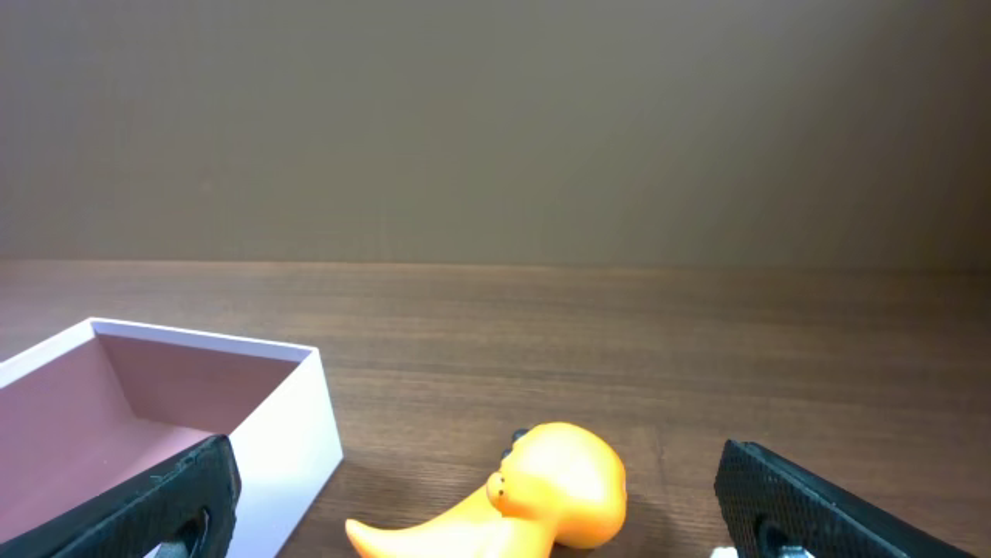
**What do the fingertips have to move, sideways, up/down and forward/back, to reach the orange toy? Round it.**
0.03 metres to the right / 0.13 metres down / 0.11 metres forward

